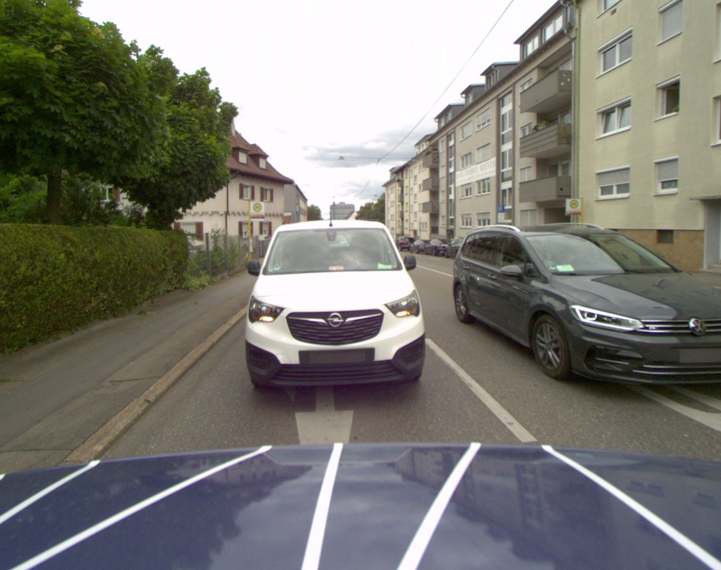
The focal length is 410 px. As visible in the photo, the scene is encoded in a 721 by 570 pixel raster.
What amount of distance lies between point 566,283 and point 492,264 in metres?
1.37

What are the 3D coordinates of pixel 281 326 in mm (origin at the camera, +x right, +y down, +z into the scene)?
(-694, 347, 3542)

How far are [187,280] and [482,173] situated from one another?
2869cm

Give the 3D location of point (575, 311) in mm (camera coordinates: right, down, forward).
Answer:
(2090, 238, 4130)

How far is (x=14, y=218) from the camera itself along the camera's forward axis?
969cm

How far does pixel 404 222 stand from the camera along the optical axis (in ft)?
227

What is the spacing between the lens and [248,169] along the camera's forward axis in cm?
2987

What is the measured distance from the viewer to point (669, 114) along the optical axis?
1577 cm

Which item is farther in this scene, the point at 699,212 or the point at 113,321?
the point at 699,212

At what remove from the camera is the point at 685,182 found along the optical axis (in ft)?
49.0

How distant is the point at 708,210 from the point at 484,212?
19.9m

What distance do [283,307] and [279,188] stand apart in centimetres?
3357

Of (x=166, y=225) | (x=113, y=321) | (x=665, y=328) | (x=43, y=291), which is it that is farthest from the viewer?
(x=166, y=225)

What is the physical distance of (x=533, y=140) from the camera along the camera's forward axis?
2341 centimetres

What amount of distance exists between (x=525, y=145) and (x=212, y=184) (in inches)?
810

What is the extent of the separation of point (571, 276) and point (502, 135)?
90.2 feet

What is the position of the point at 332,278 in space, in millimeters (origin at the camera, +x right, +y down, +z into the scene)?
(-341, -90, 4895)

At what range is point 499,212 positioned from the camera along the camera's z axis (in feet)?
86.1

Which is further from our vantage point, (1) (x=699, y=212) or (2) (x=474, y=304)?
(1) (x=699, y=212)

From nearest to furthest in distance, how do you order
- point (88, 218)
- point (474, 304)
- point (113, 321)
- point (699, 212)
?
1. point (474, 304)
2. point (113, 321)
3. point (88, 218)
4. point (699, 212)

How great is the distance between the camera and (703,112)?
13987mm

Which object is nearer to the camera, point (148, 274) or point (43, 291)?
point (43, 291)

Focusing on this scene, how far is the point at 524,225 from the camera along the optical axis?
27314mm
